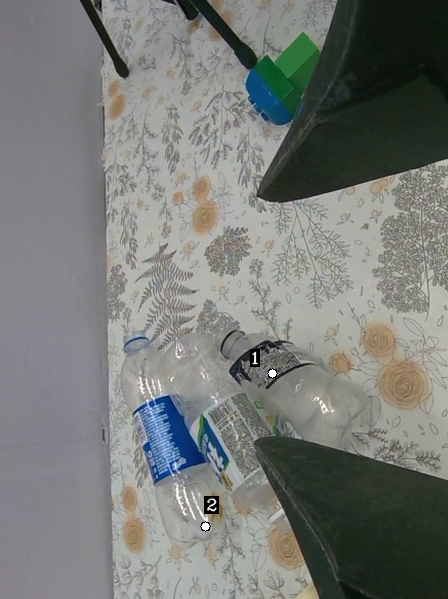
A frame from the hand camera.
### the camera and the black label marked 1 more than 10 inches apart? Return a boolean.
true

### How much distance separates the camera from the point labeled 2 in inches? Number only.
14.3

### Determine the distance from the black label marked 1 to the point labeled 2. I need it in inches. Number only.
6.4

